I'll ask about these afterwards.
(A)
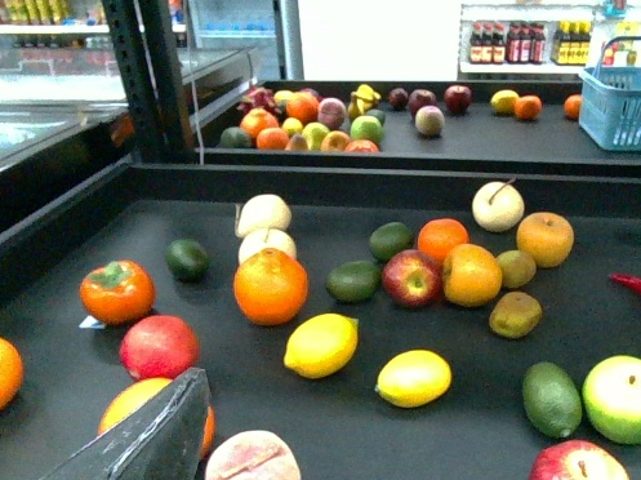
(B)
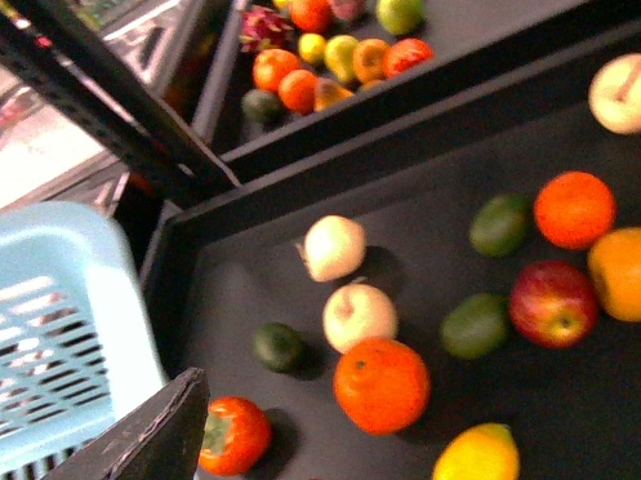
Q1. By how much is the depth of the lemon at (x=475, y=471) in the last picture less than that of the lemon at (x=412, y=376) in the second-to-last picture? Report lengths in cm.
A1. 16.2

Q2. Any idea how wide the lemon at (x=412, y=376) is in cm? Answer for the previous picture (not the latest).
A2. 8.9

